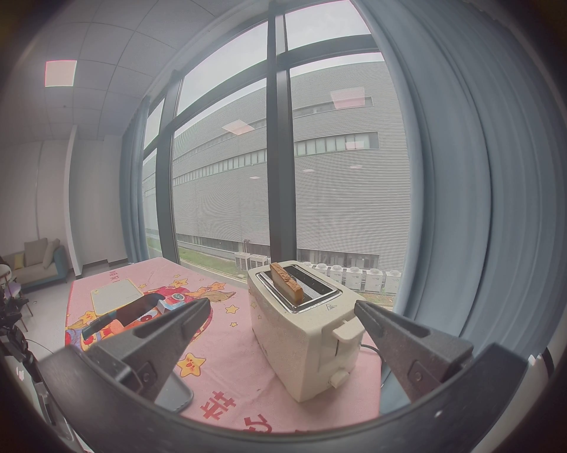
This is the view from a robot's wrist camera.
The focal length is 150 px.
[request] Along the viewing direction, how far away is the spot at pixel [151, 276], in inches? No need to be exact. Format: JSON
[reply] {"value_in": 22}
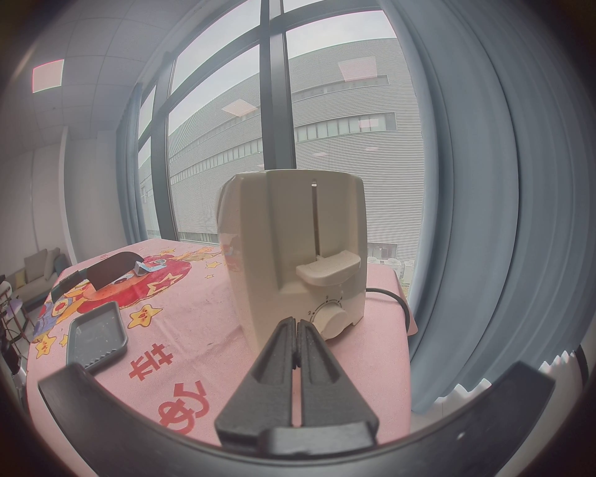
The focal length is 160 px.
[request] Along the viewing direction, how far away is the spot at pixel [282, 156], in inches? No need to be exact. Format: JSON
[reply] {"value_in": 26}
